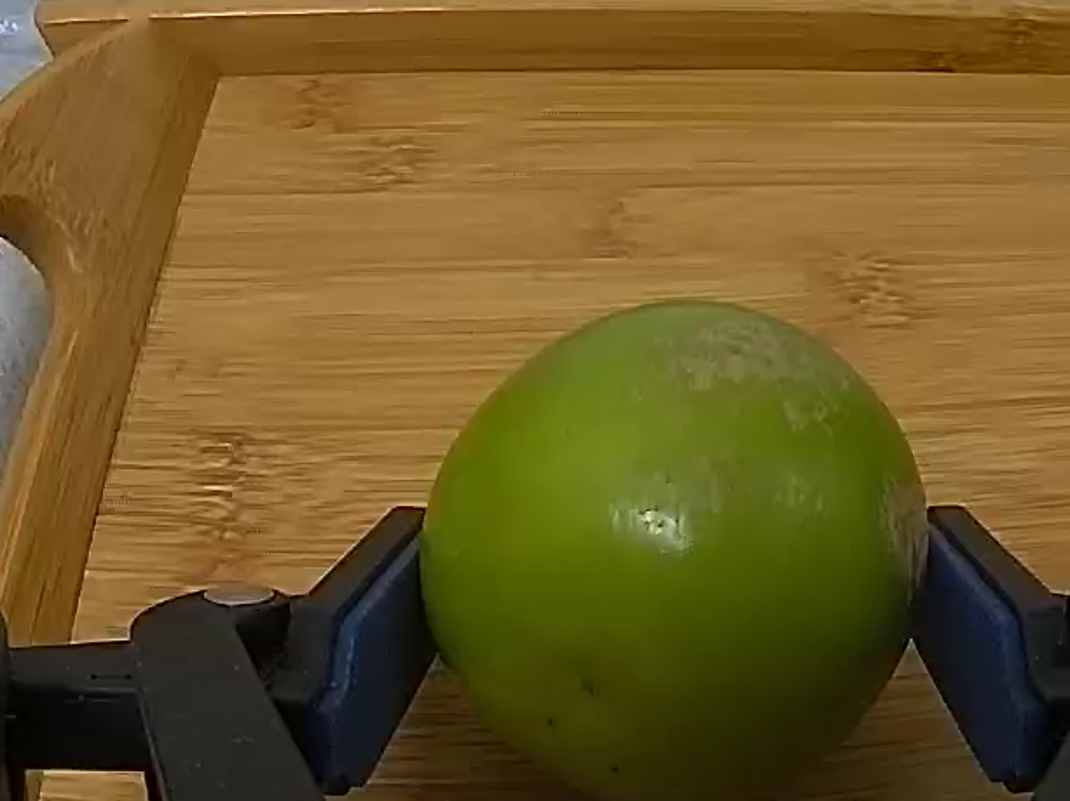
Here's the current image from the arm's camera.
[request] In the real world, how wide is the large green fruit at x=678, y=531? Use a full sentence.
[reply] The estimated width of the large green fruit at x=678, y=531 is 5.0 centimeters.
